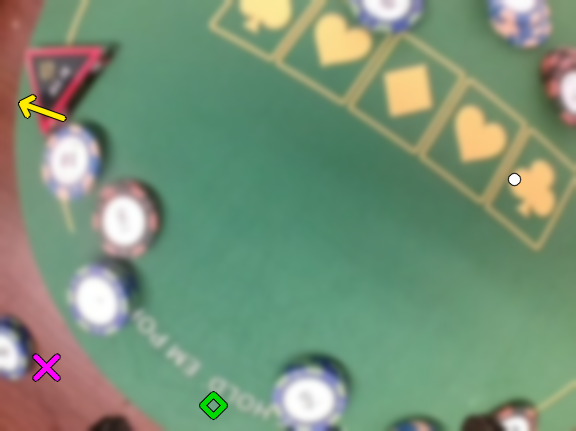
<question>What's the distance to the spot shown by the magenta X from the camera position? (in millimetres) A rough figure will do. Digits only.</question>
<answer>218</answer>
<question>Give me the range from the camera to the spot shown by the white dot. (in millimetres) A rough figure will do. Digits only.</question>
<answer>195</answer>
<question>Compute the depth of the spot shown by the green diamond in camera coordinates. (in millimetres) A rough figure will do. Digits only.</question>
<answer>208</answer>
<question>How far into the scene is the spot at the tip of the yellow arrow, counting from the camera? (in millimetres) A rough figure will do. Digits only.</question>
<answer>213</answer>
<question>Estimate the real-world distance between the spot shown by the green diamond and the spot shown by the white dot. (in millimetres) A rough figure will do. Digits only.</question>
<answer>213</answer>
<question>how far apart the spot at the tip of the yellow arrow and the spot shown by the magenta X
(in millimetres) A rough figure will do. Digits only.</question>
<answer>175</answer>
